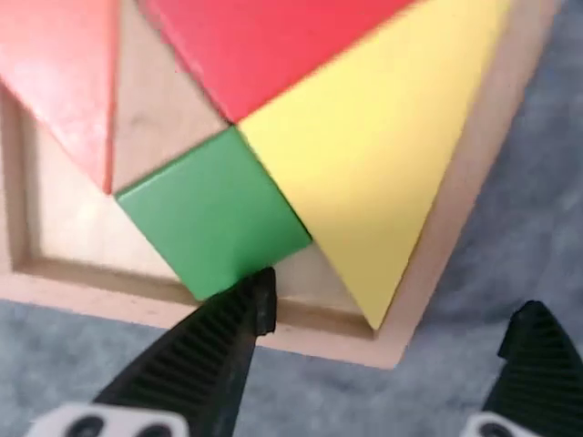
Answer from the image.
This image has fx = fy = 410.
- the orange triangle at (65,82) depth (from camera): 3.6 inches.
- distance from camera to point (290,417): 5.7 inches.
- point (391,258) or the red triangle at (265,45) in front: The red triangle at (265,45).
